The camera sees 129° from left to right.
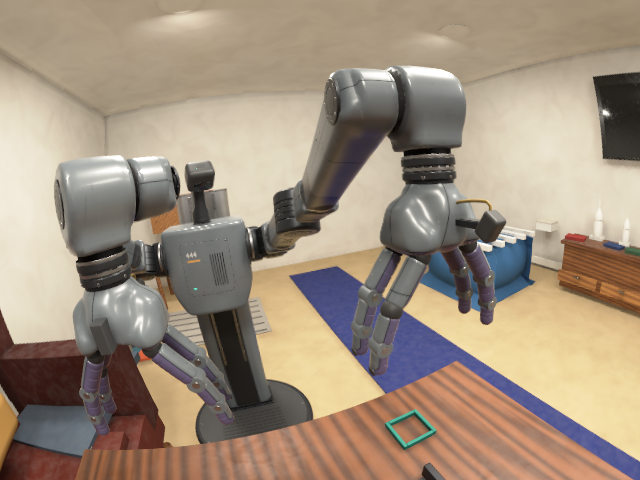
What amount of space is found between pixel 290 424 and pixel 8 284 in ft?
6.856

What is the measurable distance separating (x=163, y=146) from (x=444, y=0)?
12.445ft

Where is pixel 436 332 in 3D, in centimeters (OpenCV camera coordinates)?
(95.3, 75.7, 210.8)

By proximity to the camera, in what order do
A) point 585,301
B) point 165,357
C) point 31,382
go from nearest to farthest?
point 165,357 < point 31,382 < point 585,301

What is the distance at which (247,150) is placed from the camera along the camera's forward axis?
3.898 m

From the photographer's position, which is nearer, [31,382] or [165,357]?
[165,357]

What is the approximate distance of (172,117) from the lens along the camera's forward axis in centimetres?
343.1

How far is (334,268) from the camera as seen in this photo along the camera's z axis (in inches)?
157.00

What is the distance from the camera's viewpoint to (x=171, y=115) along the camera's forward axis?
341.9cm

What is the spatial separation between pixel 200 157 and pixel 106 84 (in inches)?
68.61

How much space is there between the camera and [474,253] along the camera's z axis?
0.932ft

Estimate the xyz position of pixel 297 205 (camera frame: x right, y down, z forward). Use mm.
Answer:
(-43, -67, 545)

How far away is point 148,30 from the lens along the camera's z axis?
1.509 m

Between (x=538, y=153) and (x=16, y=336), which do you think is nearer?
(x=16, y=336)

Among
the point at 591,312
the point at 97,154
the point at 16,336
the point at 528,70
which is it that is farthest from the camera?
the point at 97,154

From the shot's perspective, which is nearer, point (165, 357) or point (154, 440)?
point (165, 357)

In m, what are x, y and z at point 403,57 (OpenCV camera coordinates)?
(0.991, -2.166, 2.792)

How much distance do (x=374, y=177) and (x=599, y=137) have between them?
3508mm

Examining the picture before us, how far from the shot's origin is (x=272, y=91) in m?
3.838

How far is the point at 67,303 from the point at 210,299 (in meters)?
2.254

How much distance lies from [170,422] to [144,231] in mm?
3043

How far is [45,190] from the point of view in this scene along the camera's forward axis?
168.2 cm

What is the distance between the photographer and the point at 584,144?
2111 millimetres
